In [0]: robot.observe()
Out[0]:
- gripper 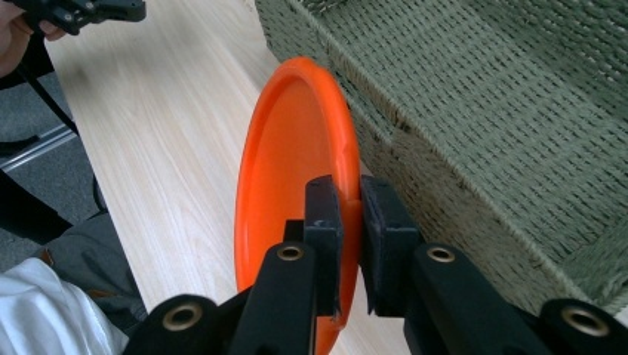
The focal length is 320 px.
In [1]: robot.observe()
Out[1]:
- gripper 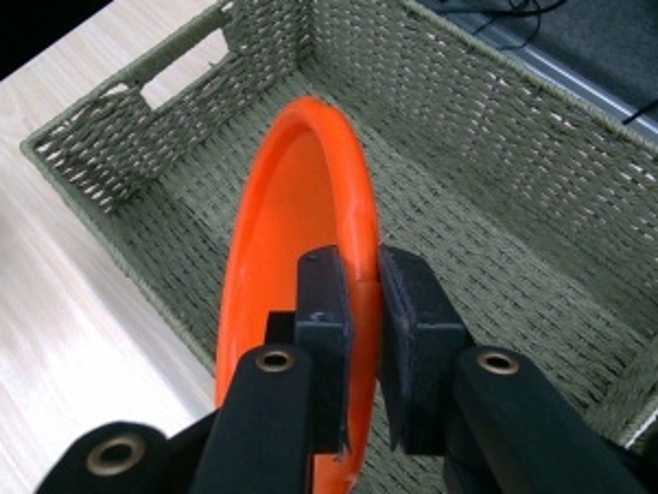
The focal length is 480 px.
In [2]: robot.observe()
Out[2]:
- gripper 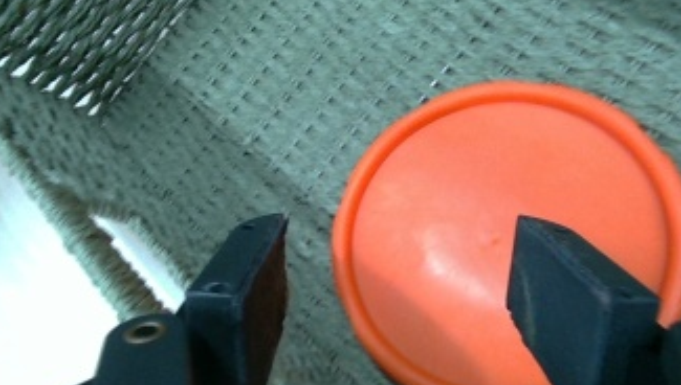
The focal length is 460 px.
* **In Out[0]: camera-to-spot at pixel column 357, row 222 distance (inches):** 4
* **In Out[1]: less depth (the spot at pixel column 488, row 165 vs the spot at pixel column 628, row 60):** spot at pixel column 488, row 165
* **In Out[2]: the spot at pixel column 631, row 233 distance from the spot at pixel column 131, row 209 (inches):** 9
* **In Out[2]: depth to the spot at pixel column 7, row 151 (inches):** 7
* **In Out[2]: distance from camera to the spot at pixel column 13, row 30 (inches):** 10
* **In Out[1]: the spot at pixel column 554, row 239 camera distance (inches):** 15
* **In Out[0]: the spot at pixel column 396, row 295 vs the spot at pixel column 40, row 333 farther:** spot at pixel column 40, row 333
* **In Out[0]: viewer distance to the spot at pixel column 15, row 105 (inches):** 53
